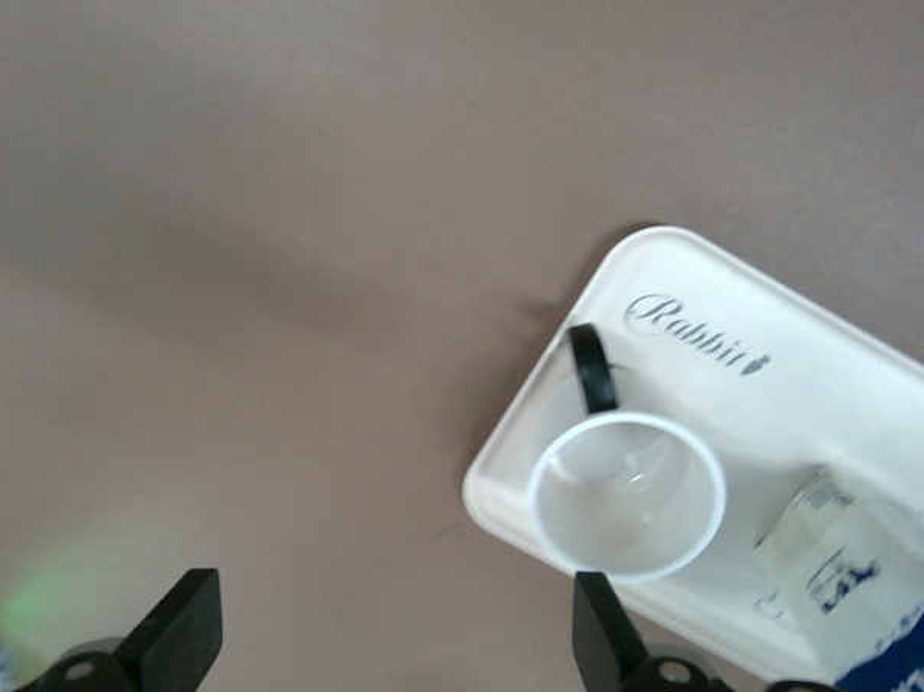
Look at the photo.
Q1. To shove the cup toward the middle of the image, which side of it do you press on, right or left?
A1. right

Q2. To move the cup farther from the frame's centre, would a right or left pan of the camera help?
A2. left

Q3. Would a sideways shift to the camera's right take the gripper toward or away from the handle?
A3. toward

